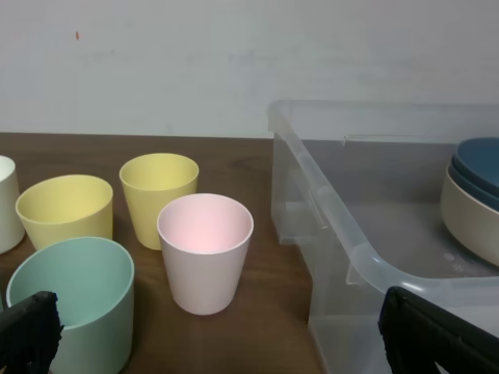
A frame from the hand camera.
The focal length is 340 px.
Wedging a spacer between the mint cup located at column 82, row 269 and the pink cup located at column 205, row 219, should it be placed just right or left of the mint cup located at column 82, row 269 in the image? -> right
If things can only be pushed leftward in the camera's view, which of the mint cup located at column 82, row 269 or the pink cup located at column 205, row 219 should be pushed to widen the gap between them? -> the mint cup
